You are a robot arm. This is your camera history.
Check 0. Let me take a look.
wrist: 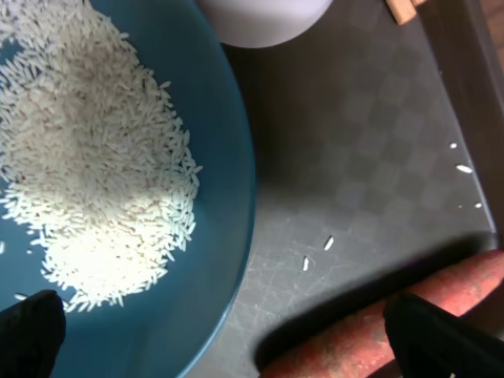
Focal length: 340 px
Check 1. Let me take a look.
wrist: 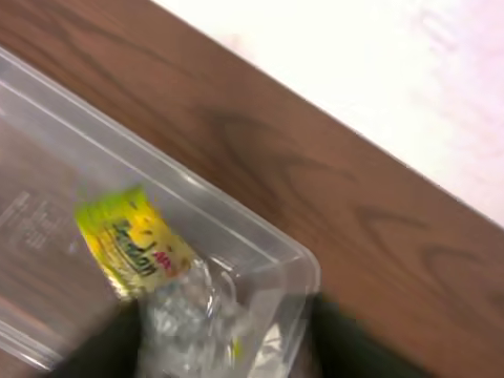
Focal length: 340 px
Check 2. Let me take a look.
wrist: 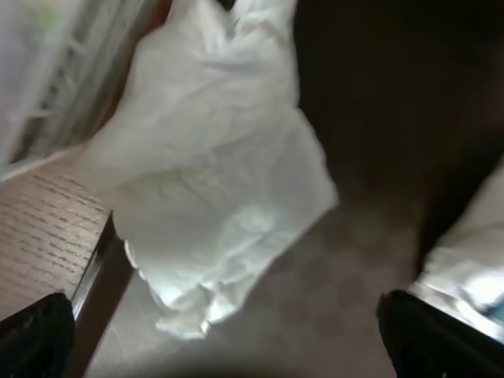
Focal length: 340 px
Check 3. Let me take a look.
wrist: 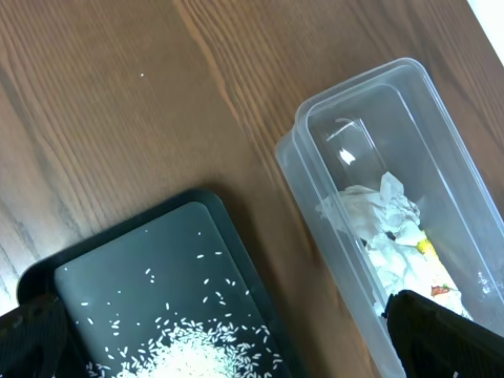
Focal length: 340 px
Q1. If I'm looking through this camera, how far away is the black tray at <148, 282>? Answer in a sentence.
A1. I'd estimate 32.1 centimeters.

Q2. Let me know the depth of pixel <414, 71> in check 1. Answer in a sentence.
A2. It's about 34.5 centimeters away.

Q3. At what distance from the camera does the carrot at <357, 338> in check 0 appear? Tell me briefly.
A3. Somewhere near 15.2 centimeters.

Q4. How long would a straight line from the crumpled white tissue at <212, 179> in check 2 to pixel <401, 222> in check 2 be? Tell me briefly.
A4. Roughly 8.4 centimeters.

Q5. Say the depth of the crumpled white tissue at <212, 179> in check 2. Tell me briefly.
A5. Estimated at 9.7 centimeters.

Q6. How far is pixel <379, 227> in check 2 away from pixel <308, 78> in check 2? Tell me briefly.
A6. roughly 6.5 centimeters

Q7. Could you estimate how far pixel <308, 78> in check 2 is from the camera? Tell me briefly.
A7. 12.2 centimeters or so.

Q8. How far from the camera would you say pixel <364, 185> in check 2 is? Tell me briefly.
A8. About 13.5 centimeters.

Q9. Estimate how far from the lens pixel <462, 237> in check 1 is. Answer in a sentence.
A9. I'd say 44.4 centimeters.

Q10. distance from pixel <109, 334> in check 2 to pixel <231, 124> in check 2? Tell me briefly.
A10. approx 9.8 centimeters

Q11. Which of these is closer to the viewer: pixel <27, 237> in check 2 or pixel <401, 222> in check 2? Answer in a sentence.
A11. The nearer one is pixel <27, 237> in check 2.

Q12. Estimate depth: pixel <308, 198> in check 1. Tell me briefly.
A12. 37.6 centimeters or so.

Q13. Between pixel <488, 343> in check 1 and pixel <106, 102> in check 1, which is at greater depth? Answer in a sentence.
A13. Pixel <488, 343> in check 1 lies farther out.

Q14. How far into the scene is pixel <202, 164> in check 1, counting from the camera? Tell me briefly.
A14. About 34.5 centimeters.

